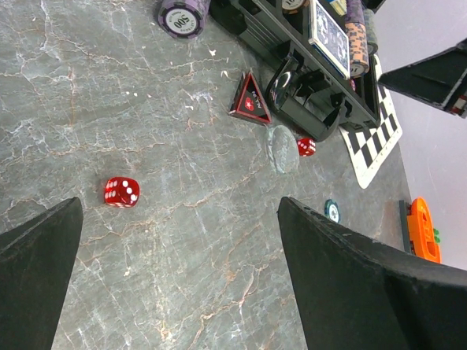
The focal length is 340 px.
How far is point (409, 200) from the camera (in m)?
0.71
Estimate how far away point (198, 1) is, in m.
0.28
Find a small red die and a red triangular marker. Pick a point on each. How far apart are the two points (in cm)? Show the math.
Small red die: at (121, 189), depth ≈ 22.2 cm
Red triangular marker: at (249, 110), depth ≈ 35.5 cm
Difference in the image plane ≈ 13.0 cm
Depth difference = 35.5 - 22.2 = 13.3 cm
Total distance = √(difference in the image plane² + depth difference²) = √(13.0² + 13.3²) = 18.6 cm
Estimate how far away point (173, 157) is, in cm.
28.0
